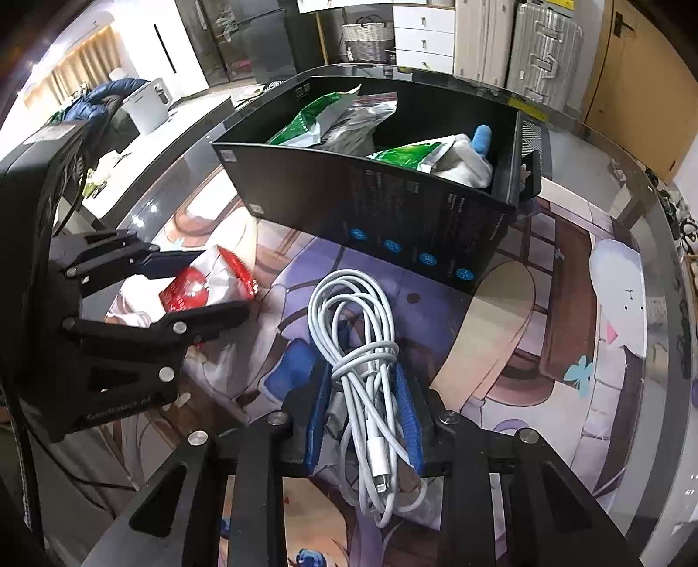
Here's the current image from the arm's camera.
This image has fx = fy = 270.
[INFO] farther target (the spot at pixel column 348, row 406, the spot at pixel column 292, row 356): The spot at pixel column 292, row 356.
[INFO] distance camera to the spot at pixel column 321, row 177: 120 mm.
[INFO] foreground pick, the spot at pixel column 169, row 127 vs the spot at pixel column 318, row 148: The spot at pixel column 318, row 148.
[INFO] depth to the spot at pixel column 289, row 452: 64 mm.
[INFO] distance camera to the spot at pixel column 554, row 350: 128 mm.
